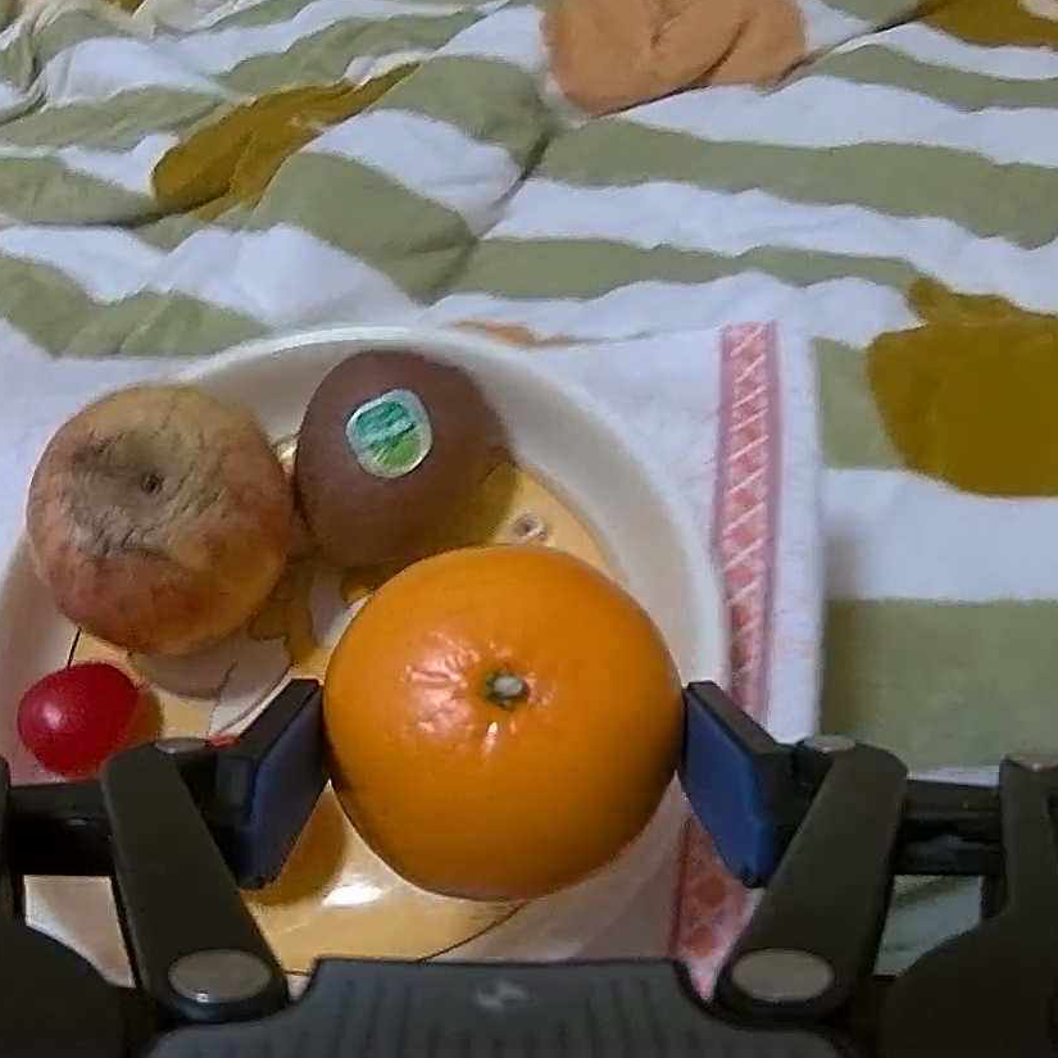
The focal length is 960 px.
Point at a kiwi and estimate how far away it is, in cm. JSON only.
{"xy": [404, 434], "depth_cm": 24.5}
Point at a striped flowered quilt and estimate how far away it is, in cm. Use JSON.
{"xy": [318, 86], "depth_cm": 74.9}
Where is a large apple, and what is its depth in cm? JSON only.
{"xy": [162, 498], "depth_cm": 22.0}
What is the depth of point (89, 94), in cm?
79.2
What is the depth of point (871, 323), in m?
0.470
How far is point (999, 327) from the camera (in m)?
0.427
